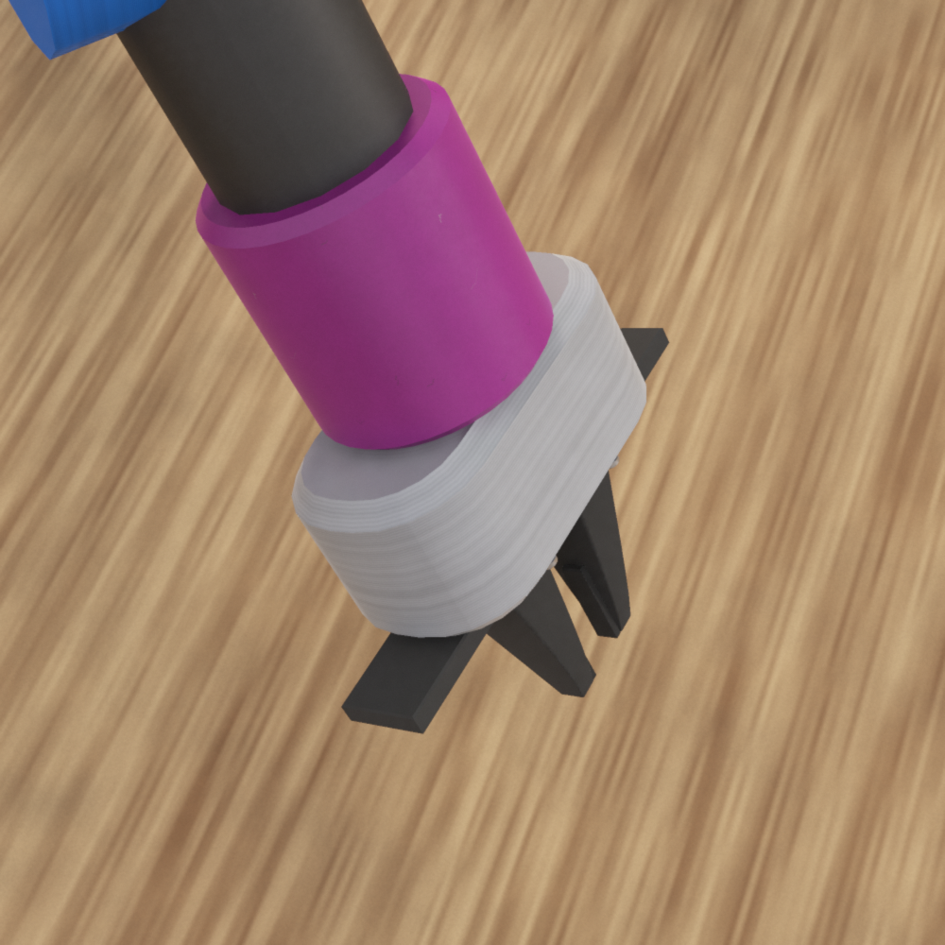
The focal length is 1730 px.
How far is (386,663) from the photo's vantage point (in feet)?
1.314

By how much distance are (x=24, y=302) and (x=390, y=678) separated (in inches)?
10.99

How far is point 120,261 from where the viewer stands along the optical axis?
62.1cm

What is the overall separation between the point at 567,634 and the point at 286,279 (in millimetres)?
129

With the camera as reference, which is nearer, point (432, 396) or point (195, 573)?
point (432, 396)

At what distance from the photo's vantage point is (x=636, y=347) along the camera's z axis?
45.3 cm

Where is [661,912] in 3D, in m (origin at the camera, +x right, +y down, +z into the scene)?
(0.056, 0.130, 0.508)

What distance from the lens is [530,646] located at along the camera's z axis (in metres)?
0.430

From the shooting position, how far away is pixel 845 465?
1.909 feet

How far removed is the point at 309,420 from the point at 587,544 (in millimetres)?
177

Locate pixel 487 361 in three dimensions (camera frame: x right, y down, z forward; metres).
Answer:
(0.003, -0.024, 0.370)

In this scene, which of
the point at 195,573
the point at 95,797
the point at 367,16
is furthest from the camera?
the point at 195,573

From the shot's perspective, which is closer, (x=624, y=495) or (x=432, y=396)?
(x=432, y=396)

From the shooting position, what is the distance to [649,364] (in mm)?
451

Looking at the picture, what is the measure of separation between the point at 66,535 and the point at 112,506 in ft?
0.058

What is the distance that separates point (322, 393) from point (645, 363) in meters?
0.108

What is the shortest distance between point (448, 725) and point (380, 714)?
0.490ft

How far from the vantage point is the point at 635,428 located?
0.588 meters

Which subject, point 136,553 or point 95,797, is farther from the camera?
point 136,553

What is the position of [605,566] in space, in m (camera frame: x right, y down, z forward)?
(0.034, 0.024, 0.444)

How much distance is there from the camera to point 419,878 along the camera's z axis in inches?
20.20

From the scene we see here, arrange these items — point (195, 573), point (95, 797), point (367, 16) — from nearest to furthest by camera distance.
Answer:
point (367, 16)
point (95, 797)
point (195, 573)

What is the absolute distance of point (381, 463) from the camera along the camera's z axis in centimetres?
38.2
